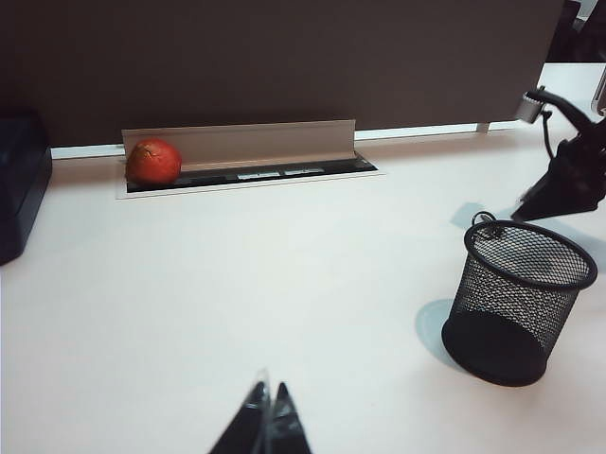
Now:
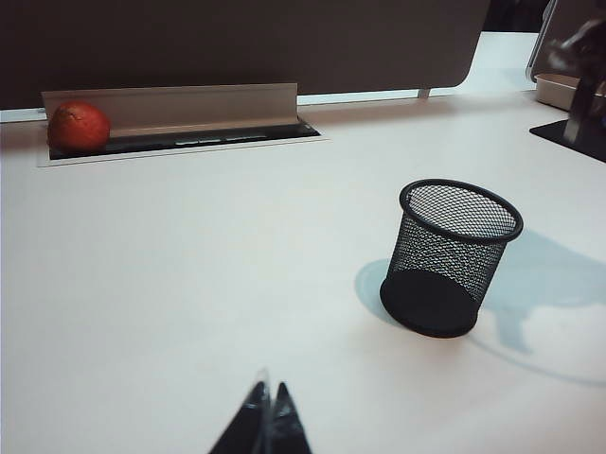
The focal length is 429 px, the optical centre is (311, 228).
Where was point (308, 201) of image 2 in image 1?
[365, 237]
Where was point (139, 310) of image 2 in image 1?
[205, 340]
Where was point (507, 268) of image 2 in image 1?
[578, 313]
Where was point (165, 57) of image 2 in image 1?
[232, 97]
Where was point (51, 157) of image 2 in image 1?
[128, 190]
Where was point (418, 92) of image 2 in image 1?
[476, 126]
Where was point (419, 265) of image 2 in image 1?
[485, 308]
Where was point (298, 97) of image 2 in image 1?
[356, 133]
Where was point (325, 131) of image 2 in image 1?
[382, 166]
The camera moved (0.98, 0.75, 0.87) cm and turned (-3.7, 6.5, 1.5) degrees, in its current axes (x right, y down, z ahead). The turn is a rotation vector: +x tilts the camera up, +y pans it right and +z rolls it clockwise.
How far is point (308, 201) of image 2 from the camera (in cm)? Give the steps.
Same point in image 1: (365, 237)
Lens distortion: small
Without the rotation = (365, 237) rotated by (3.7, -6.5, -1.5) degrees = (316, 209)
Disparity in x = 316 - 308 = 8 px, too small to triangulate
Estimated depth ≈ 49.9 cm
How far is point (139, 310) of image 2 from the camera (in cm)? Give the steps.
Same point in image 1: (205, 340)
Lens distortion: small
Without the rotation = (205, 340) rotated by (3.7, -6.5, -1.5) degrees = (156, 318)
Disparity in x = 156 - 139 = 17 px
Pixels from centre = 156 - 311 = -155 px
Depth = (focal length · move right - pixels from centre · move ahead) / disparity = (429 · 0.98 - (-155) · 0.87) / 17 = (420.42 - (-134.85)) / 17 = 555.27 / 17 = 32.7 cm
